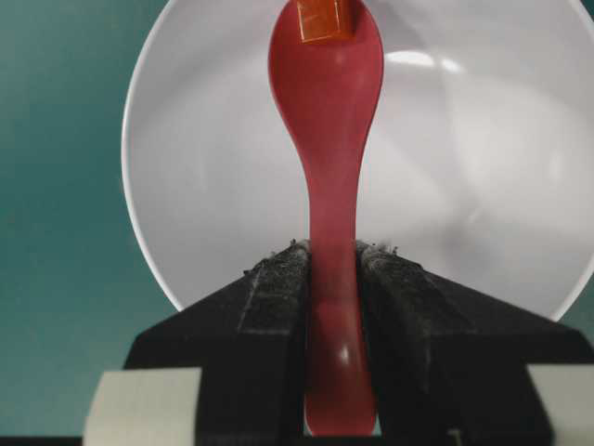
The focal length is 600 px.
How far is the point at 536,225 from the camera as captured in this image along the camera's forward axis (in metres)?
0.192

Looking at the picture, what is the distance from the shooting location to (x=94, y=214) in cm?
28.5

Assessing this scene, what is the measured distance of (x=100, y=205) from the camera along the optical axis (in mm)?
283

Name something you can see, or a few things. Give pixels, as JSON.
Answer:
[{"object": "red block", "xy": [325, 19]}]

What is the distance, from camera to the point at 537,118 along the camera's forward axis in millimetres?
188

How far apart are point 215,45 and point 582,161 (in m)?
0.124

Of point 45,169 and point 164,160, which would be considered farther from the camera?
point 45,169

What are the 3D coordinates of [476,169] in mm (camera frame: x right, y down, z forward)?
(65, -22, 215)

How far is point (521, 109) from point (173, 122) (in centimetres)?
11.8

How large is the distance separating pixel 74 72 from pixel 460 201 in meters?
0.179

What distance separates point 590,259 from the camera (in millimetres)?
170

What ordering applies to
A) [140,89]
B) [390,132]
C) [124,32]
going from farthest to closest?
[124,32]
[390,132]
[140,89]

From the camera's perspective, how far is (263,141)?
235mm

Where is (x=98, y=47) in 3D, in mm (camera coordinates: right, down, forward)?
(-86, -82, 268)

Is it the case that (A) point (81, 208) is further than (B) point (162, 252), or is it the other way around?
(A) point (81, 208)

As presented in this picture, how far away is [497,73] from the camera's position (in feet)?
0.643

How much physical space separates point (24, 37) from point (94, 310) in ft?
0.432

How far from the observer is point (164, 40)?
0.196 m
